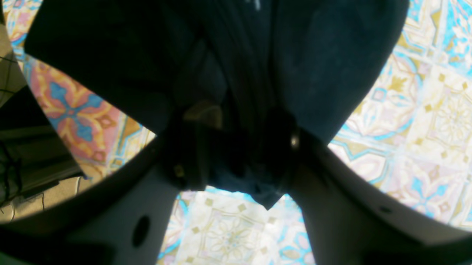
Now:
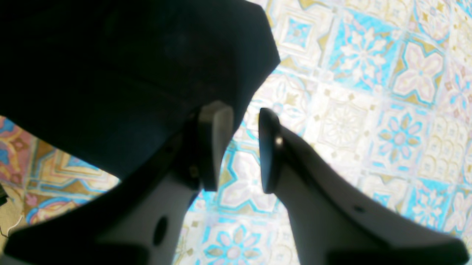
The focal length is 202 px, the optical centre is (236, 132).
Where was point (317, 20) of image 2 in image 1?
out of view
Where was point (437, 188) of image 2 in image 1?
out of view
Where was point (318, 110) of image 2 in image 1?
[430, 98]
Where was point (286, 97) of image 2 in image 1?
[391, 81]
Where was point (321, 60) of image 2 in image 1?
[435, 38]
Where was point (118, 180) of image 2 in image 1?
hidden
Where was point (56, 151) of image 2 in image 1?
[143, 129]
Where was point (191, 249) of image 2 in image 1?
[268, 248]
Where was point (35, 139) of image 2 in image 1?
[124, 116]
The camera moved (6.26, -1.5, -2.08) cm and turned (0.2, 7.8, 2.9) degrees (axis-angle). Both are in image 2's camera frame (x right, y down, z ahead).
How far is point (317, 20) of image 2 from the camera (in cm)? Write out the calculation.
Same point in image 1: out of view, so can't triangulate
Depth by eye ≈ 23.4 cm
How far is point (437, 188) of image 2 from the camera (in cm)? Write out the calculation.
Same point in image 1: out of view, so can't triangulate
Depth by eye ≈ 30.1 cm
